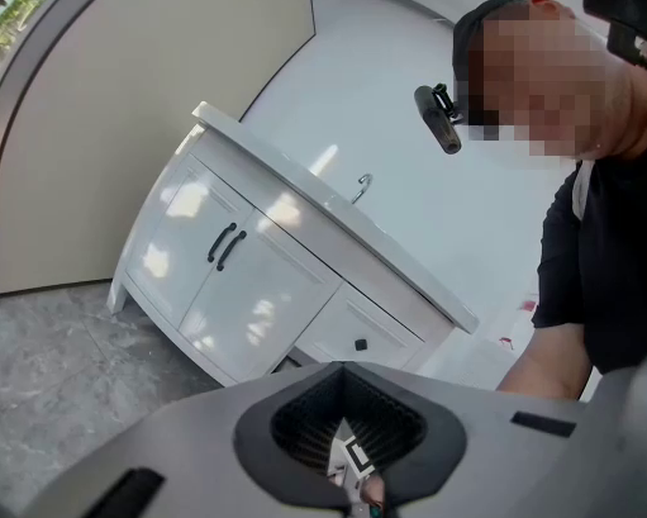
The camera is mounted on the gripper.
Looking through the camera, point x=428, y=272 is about 41.9 centimetres away.
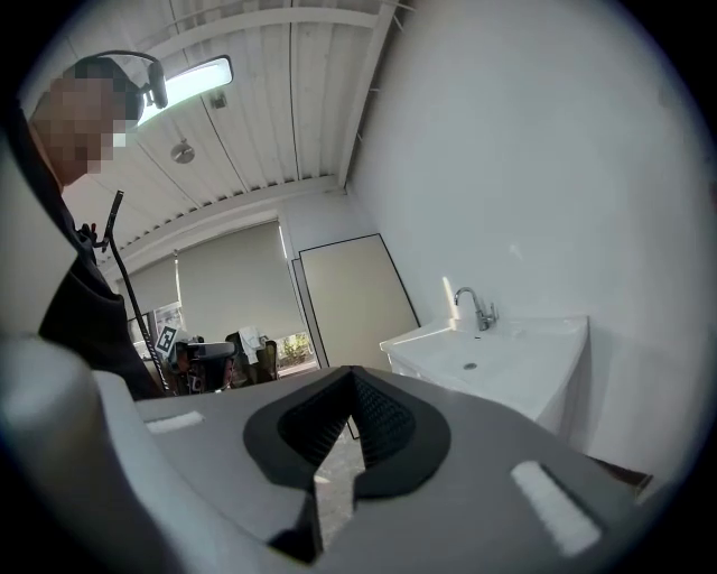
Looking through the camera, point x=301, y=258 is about 167.2 centimetres away.
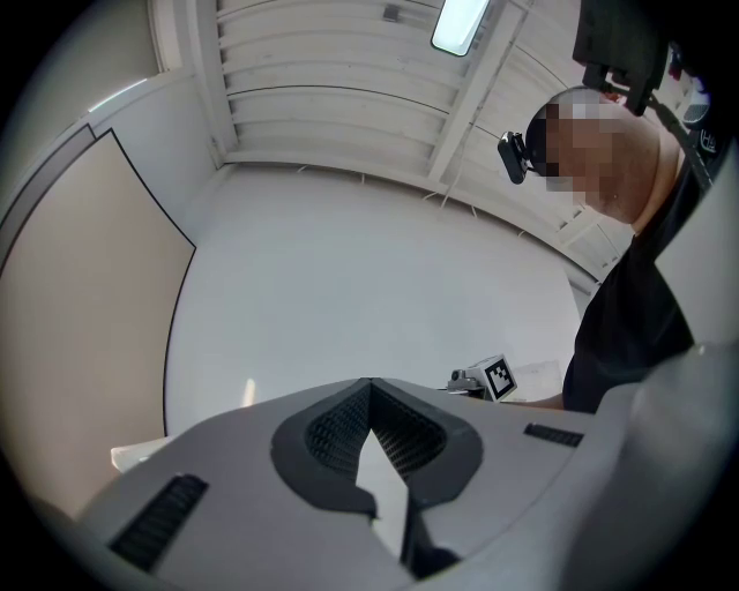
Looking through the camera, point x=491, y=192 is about 142.8 centimetres away.
